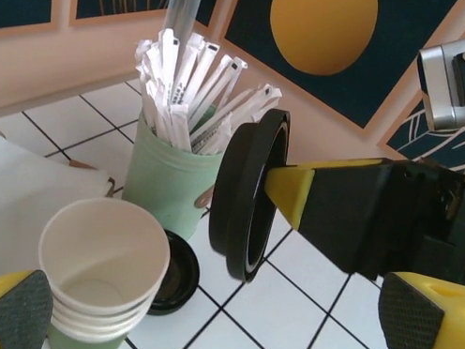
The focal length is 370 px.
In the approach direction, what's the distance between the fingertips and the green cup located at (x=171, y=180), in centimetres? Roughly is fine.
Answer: The green cup located at (x=171, y=180): 26 centimetres.
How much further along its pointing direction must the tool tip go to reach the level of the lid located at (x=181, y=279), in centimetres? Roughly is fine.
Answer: 23 centimetres.
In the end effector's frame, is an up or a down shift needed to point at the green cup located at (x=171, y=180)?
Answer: For pointing at the green cup located at (x=171, y=180), the required vertical shift in the tool frame is down.
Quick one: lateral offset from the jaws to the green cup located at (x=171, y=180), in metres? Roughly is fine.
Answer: For the green cup located at (x=171, y=180): 0.04 metres to the left.
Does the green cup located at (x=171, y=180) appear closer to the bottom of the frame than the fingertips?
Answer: No.
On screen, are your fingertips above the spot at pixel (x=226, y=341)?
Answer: Yes.
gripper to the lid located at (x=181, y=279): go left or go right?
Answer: Going by the photo, left.
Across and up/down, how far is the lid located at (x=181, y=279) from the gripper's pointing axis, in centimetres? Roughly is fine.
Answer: The in-plane displacement from the gripper axis to the lid located at (x=181, y=279) amounts to 3 centimetres to the left and 23 centimetres down.
